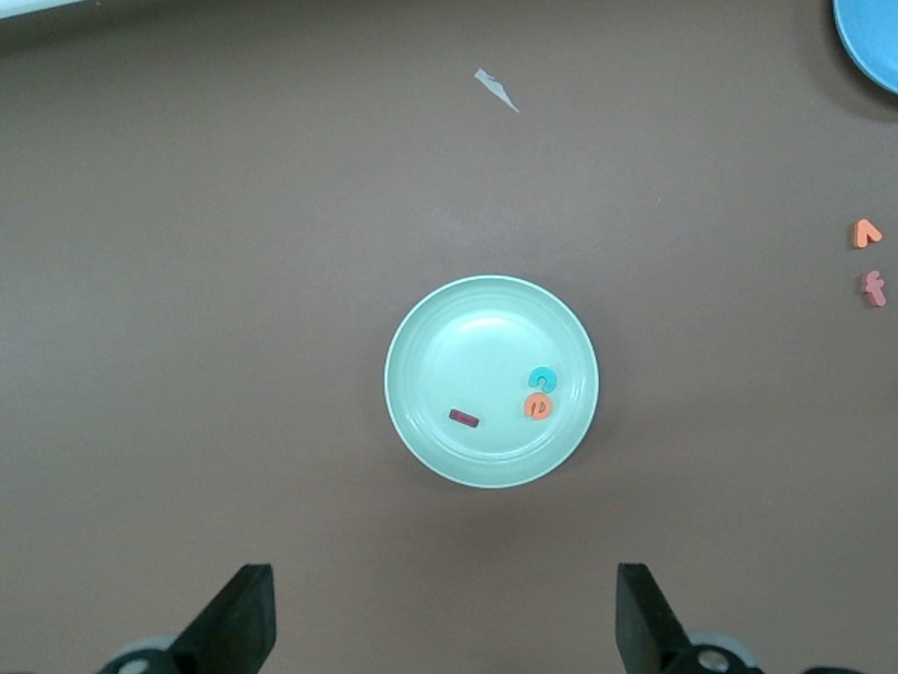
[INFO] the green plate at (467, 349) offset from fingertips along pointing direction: 0.39 m
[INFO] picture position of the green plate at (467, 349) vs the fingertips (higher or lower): higher
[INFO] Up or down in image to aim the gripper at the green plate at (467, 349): up
